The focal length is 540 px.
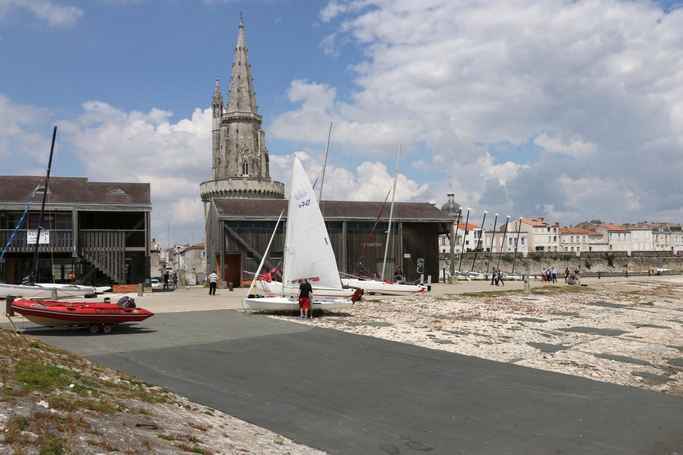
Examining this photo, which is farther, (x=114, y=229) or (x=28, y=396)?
(x=114, y=229)

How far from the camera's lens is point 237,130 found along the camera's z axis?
72375 mm

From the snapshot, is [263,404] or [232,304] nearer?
[263,404]

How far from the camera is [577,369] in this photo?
1340 cm

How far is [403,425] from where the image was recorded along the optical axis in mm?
8930

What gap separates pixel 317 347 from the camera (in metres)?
15.0

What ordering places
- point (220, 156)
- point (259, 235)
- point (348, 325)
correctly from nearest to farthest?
point (348, 325)
point (259, 235)
point (220, 156)

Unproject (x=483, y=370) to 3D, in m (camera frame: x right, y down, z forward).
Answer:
(3.44, 3.46, 13.00)

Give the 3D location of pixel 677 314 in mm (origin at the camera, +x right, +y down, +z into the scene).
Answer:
(15731, 4092, 25109)

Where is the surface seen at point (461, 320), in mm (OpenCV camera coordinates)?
(4695, 3644, 20953)

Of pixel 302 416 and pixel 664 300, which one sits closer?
pixel 302 416

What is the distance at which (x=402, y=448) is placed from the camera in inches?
314

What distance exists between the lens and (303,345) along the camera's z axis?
49.6 feet

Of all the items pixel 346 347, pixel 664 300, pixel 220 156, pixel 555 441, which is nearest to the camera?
pixel 555 441

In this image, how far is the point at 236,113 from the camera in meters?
72.1

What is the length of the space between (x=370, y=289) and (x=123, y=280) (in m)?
15.5

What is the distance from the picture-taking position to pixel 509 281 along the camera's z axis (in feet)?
177

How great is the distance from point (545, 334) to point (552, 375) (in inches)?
243

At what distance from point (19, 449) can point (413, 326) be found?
15.1 meters

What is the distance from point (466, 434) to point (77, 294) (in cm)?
2462

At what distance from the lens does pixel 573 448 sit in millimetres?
8156

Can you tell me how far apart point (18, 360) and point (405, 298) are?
21.7 meters

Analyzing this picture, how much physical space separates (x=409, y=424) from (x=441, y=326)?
10883 mm
